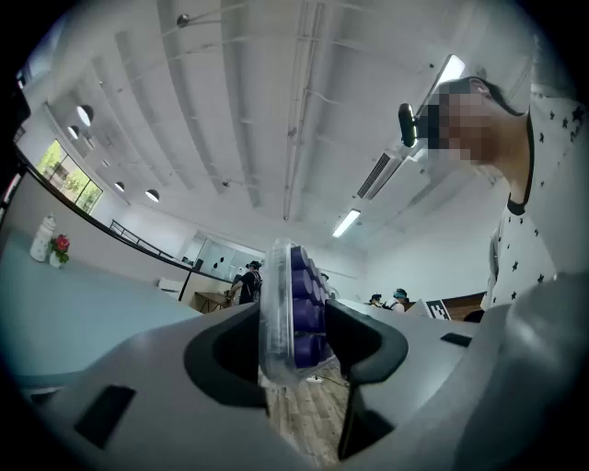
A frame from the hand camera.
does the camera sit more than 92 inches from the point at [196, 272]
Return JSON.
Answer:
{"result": false}
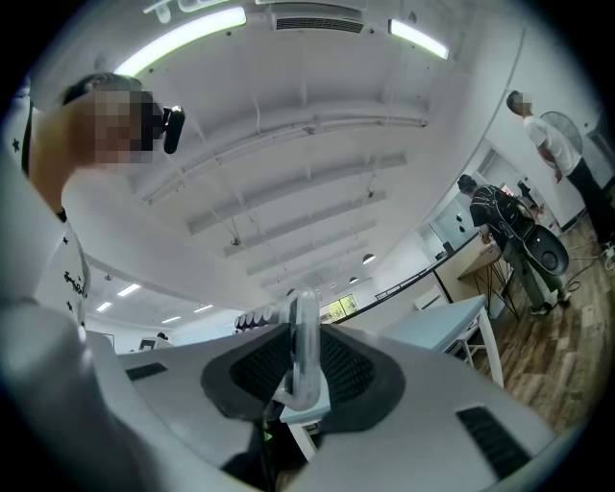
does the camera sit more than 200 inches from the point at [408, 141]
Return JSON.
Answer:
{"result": false}
